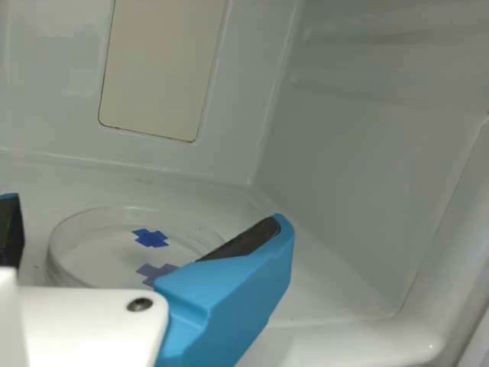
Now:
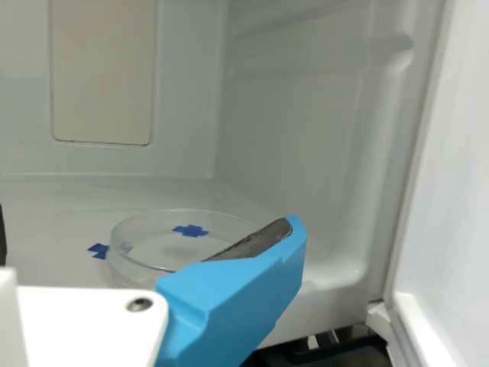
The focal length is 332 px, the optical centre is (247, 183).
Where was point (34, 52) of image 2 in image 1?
[91, 28]
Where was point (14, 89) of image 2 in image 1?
[65, 64]
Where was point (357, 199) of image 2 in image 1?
[444, 266]
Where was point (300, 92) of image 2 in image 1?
[384, 123]
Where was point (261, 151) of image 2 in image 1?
[319, 174]
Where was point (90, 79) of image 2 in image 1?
[146, 65]
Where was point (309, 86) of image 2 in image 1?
[397, 120]
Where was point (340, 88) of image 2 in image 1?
[442, 133]
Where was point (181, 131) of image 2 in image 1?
[229, 131]
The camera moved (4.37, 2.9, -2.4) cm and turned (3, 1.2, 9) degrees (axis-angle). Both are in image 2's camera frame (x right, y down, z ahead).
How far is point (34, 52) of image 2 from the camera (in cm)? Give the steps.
In image 1: (91, 28)
Lens distortion: small
With the camera's turn undone = (91, 28) rotated by (-3, -1.2, -9) degrees = (65, 73)
Disparity in x = 65 − 34 = 31 px
Pixels from centre = 65 − 247 = -182 px
Depth = (focal length × move right − pixels from centre × move ahead) / disparity = (332 × 4.37 − (-182) × (-2.4)) / 31 = (1450.84 − 436.8) / 31 = 1014.04 / 31 = 32.7 cm
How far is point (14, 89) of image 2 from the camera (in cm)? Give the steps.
In image 1: (65, 64)
Lens distortion: small
With the camera's turn undone = (65, 64) rotated by (-3, -1.2, -9) degrees = (44, 112)
Disparity in x = 44 − 14 = 30 px
Pixels from centre = 44 − 247 = -203 px
Depth = (focal length × move right − pixels from centre × move ahead) / disparity = (332 × 4.37 − (-203) × (-2.4)) / 30 = (1450.84 − 487.2) / 30 = 963.64 / 30 = 32.1 cm
